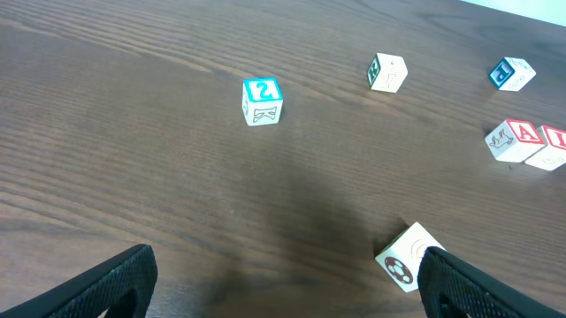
- The point at (353,173) closer than 0.14 m to the lens?
- No.
- Give me the depth of the point at (46,195). In metres, please. Answer in a sentence.
- It's about 0.197 m away.
- Along the viewing direction, how far away is the point at (30,121)? In metres, please. Tell me briefly.
- Roughly 0.228 m from the viewpoint.
- Can you tell if the point at (153,201) is closer to the camera than the point at (464,149)?
- Yes.
